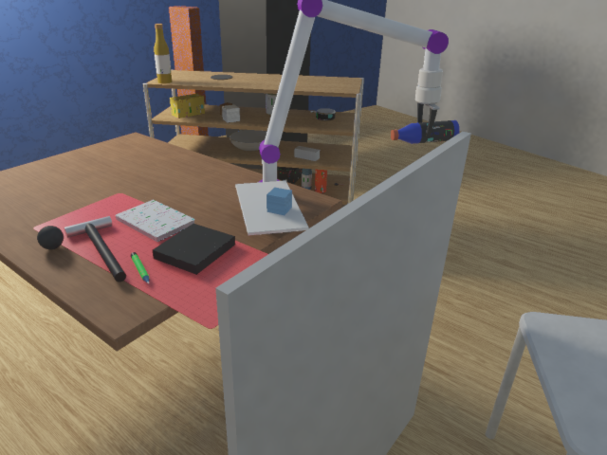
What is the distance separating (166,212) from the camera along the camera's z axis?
1.246 m

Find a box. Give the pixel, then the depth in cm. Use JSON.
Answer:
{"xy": [193, 248], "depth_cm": 107.3}

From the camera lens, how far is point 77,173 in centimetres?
149.6

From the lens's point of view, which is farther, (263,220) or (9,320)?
(9,320)

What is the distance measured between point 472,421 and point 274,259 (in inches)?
47.83

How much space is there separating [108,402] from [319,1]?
1.354 metres

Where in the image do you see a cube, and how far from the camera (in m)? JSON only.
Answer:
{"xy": [279, 201], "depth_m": 1.141}

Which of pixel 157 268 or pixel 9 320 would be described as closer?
pixel 157 268

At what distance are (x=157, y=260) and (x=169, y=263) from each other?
35 millimetres

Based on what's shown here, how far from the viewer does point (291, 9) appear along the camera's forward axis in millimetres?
2494

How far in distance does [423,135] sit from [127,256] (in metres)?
0.854

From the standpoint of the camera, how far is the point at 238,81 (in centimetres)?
206.7

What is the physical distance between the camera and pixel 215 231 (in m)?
1.143

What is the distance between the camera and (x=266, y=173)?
135.3 centimetres

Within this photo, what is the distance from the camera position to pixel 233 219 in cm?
125.7

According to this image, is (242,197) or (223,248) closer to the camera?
(223,248)

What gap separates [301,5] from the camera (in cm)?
114.4

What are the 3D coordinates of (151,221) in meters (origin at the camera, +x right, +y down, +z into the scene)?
(-0.389, -0.016, 1.203)

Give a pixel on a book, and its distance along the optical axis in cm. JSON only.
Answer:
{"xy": [155, 220], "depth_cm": 120.8}

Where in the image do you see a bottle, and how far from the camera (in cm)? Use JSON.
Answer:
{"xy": [420, 132], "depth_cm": 135.8}

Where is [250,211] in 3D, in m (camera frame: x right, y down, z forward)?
(-0.130, -0.038, 1.167)
